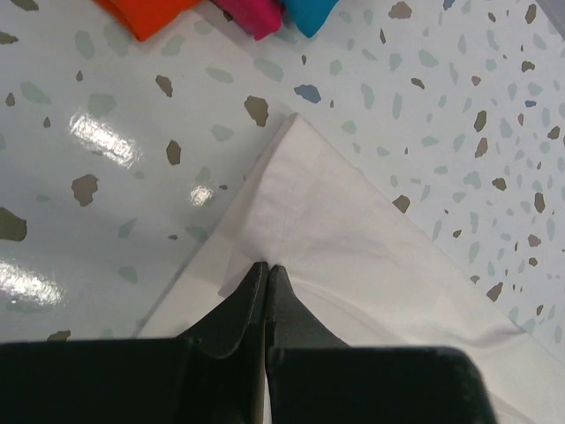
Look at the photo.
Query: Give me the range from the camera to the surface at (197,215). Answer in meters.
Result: roughly 0.205 m
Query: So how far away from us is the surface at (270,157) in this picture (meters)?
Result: roughly 0.217 m
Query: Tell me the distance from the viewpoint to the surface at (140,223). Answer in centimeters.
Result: roughly 19.3 cm
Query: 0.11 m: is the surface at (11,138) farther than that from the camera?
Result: yes
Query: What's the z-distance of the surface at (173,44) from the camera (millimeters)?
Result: roughly 194 mm
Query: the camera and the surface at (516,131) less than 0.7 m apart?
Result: yes
